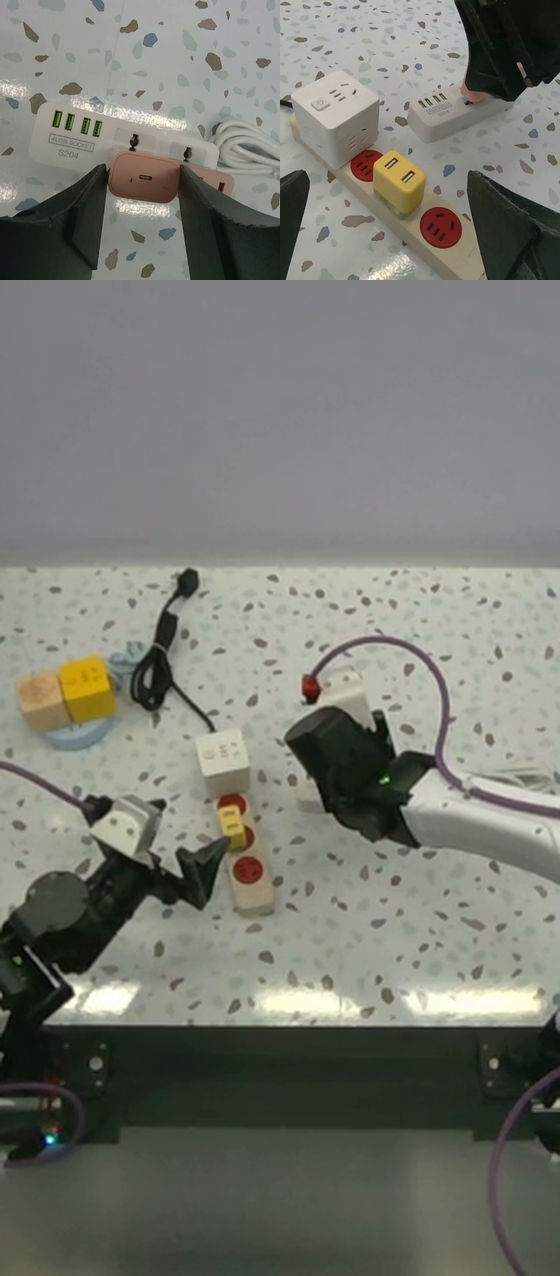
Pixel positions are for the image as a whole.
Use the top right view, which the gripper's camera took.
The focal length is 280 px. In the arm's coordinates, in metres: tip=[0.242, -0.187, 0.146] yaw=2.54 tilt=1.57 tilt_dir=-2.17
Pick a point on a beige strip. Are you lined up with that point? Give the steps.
Beige strip: at (456, 258)
Where the gripper would land if lowered straight down: (382, 260)
Error right in the picture: about 0.061 m
Error up in the picture: about -0.006 m
Picture right, in the arm's axes = (cos(yaw), sin(yaw)) = (cos(2.54), sin(2.54)) = (-0.824, 0.566)
Picture up, in the arm's axes = (-sin(yaw), cos(yaw)) = (-0.566, -0.824)
Move = error right * picture right + error up * picture up = 0.061 * (-0.824, 0.566) + (-0.006) * (-0.566, -0.824) = (-0.047, 0.039) m
Goal = tip + move = (0.242, -0.187) + (-0.047, 0.039) = (0.195, -0.148) m
Distance to move = sqrt((-0.047)^2 + 0.039^2) = 0.061 m
Lined up (within 0.02 m)? 0.061 >= 0.02, so no
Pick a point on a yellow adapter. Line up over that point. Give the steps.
Yellow adapter: at (400, 184)
Where the gripper would land if lowered straight down: (382, 260)
Error right in the picture: about 0.011 m
Error up in the picture: about 0.032 m
Picture right, in the arm's axes = (cos(yaw), sin(yaw)) = (cos(2.54), sin(2.54)) = (-0.824, 0.566)
Picture up, in the arm's axes = (-sin(yaw), cos(yaw)) = (-0.566, -0.824)
Move = error right * picture right + error up * picture up = 0.011 * (-0.824, 0.566) + 0.032 * (-0.566, -0.824) = (-0.027, -0.020) m
Goal = tip + move = (0.242, -0.187) + (-0.027, -0.020) = (0.215, -0.207) m
Distance to move = sqrt((-0.027)^2 + (-0.020)^2) = 0.034 m
Lined up already (within 0.02 m)? 0.034 >= 0.02, so no
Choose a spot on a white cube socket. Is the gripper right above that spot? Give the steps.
White cube socket: at (336, 117)
Where the gripper would land if lowered straight down: (382, 260)
Error right in the picture: about -0.042 m
Error up in the picture: about 0.085 m
Picture right, in the arm's axes = (cos(yaw), sin(yaw)) = (cos(2.54), sin(2.54)) = (-0.824, 0.566)
Picture up, in the arm's axes = (-sin(yaw), cos(yaw)) = (-0.566, -0.824)
Move = error right * picture right + error up * picture up = -0.042 * (-0.824, 0.566) + 0.085 * (-0.566, -0.824) = (-0.014, -0.094) m
Goal = tip + move = (0.242, -0.187) + (-0.014, -0.094) = (0.228, -0.281) m
Distance to move = sqrt((-0.014)^2 + (-0.094)^2) = 0.095 m
Lined up (within 0.02 m)? 0.095 >= 0.02, so no
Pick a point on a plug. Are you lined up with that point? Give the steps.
Plug: at (474, 92)
Where the gripper would land if lowered straight down: (382, 260)
Error right in the picture: about 0.098 m
Error up in the picture: about 0.165 m
Picture right, in the arm's axes = (cos(yaw), sin(yaw)) = (cos(2.54), sin(2.54)) = (-0.824, 0.566)
Picture up, in the arm's axes = (-sin(yaw), cos(yaw)) = (-0.566, -0.824)
Move = error right * picture right + error up * picture up = 0.098 * (-0.824, 0.566) + 0.165 * (-0.566, -0.824) = (-0.174, -0.080) m
Goal = tip + move = (0.242, -0.187) + (-0.174, -0.080) = (0.068, -0.267) m
Distance to move = sqrt((-0.174)^2 + (-0.080)^2) = 0.192 m
Lined up (within 0.02 m)? 0.192 >= 0.02, so no
